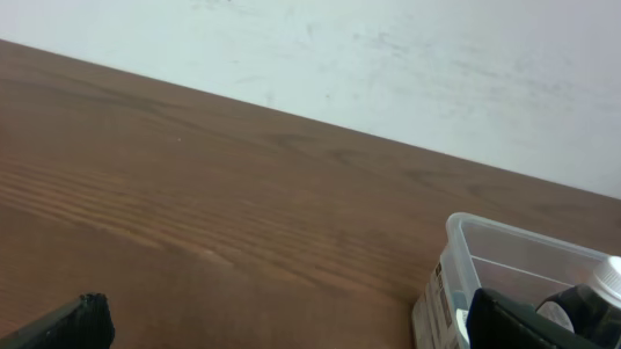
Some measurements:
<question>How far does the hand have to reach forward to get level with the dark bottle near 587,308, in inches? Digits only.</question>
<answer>4.5</answer>
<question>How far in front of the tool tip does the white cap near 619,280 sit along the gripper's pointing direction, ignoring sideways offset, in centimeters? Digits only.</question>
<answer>11.2</answer>
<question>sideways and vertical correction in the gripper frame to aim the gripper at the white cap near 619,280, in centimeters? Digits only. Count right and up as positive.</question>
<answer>[+21.4, -8.9]</answer>
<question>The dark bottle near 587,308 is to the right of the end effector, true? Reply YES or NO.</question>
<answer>YES</answer>
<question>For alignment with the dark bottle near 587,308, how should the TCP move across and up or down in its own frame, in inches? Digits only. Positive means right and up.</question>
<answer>[+8.1, -4.5]</answer>
